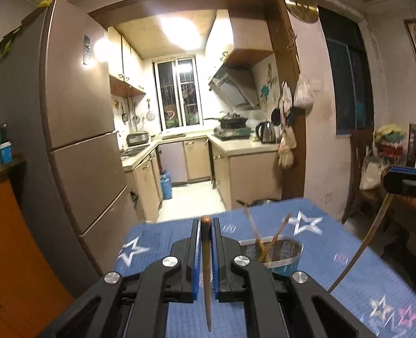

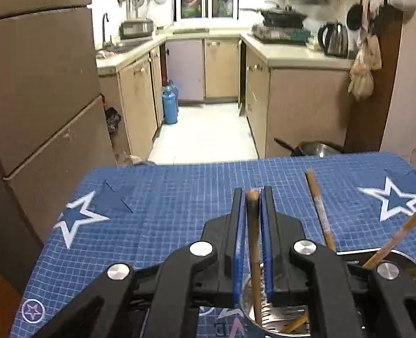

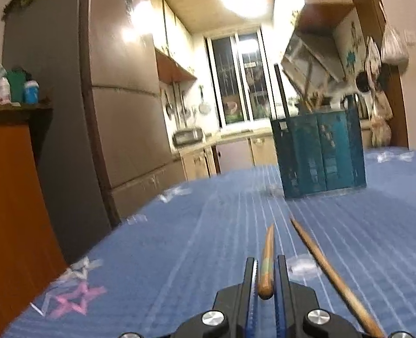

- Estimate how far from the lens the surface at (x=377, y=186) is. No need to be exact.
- Somewhere near 384 millimetres.
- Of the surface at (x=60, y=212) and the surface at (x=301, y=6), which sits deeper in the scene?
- That's the surface at (x=301, y=6).
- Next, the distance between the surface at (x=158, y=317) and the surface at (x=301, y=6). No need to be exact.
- Estimated: 2001 millimetres.
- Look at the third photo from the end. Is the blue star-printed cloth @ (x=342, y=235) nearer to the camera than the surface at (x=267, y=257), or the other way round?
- The surface at (x=267, y=257) is in front.
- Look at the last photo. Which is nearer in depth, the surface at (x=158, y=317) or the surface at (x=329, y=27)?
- The closer one is the surface at (x=158, y=317).
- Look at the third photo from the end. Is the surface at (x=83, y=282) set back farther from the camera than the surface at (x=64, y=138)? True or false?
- true
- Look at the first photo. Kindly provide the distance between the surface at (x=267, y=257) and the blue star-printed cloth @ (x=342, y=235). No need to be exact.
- Best guess: 380 millimetres.
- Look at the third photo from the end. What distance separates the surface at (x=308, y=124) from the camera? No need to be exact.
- It's roughly 1257 millimetres from the lens.
